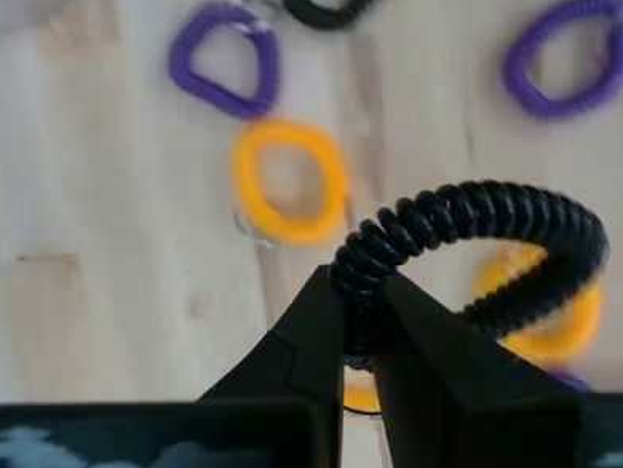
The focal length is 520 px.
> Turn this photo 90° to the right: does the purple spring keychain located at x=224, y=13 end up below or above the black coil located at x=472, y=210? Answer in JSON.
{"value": "above"}
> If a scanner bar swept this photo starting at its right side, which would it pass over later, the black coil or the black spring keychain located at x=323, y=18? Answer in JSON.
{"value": "the black spring keychain"}
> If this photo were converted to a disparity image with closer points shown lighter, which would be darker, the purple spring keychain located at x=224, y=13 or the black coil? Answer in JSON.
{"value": "the purple spring keychain"}
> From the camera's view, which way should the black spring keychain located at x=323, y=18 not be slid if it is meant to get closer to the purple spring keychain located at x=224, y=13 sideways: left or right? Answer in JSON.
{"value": "right"}
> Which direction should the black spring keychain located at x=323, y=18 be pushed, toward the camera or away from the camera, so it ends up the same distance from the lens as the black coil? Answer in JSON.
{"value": "toward the camera"}
